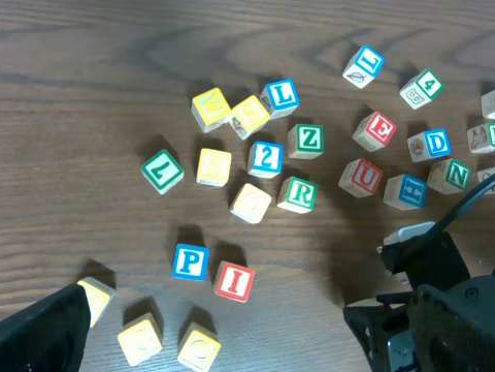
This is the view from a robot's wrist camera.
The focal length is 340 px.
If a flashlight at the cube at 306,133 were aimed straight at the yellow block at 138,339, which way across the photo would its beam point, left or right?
Left.
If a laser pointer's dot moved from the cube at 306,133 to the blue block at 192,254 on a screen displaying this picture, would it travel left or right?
Left.
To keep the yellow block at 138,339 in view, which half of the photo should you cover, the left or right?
Right.
